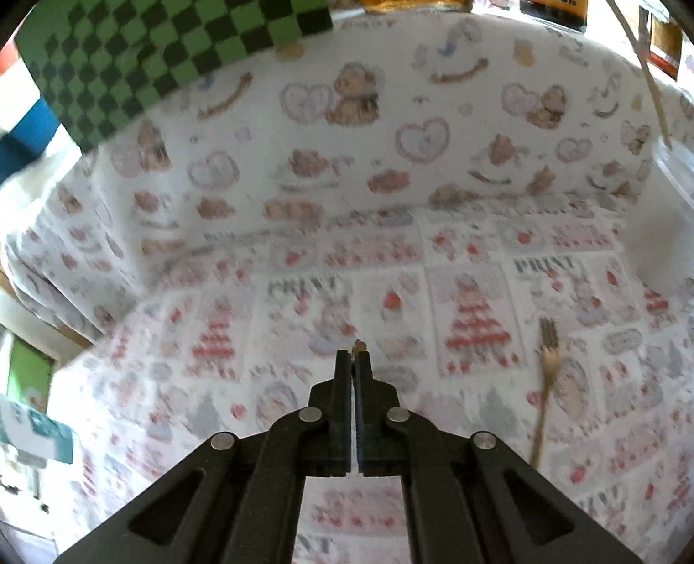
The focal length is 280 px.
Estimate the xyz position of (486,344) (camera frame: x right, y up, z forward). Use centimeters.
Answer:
(8.0, -3.5, 14.4)

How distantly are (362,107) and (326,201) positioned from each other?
0.076 metres

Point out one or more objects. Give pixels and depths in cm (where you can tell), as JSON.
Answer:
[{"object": "gold fork", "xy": [547, 373], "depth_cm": 12.4}, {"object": "cup", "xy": [669, 219]}, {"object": "thin utensil", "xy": [360, 345]}]

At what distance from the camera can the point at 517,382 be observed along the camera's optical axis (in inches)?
5.01

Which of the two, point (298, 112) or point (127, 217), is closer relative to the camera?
point (298, 112)

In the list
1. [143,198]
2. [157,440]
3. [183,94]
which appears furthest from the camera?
[143,198]

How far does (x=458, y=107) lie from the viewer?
0.133 m

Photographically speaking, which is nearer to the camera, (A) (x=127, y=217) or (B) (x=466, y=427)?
(B) (x=466, y=427)

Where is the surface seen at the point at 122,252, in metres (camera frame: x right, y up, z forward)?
(-0.223, 0.030, 0.211)

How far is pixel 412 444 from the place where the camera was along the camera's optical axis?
0.064 metres

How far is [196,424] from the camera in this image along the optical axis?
14.9 centimetres

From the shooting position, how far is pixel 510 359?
0.444 feet

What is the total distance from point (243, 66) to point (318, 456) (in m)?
0.170

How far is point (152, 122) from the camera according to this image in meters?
0.120

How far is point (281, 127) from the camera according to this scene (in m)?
0.140

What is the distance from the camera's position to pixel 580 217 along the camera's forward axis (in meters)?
0.173

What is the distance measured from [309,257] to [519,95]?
0.611ft

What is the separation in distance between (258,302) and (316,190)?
89mm
